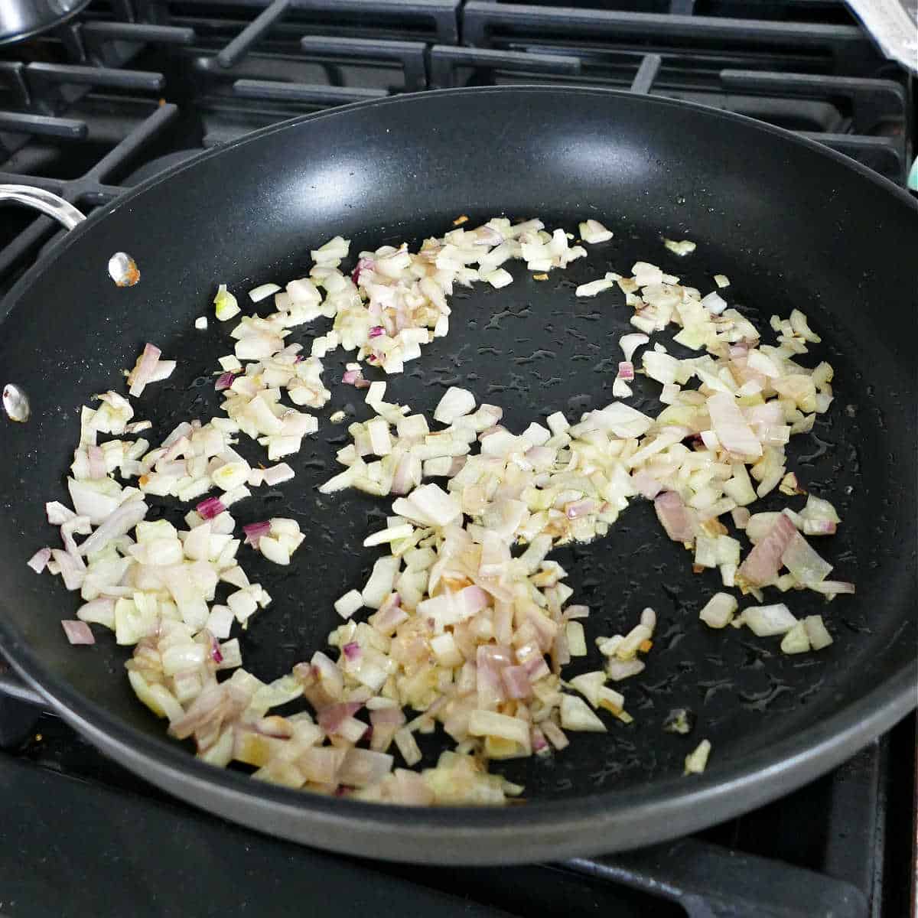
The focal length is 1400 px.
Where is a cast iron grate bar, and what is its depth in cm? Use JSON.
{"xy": [820, 86], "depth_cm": 58.9}
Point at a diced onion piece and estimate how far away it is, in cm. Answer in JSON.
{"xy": [768, 620], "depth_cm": 43.6}
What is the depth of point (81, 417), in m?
0.511
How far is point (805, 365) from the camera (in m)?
0.519
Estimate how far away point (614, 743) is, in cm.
41.4
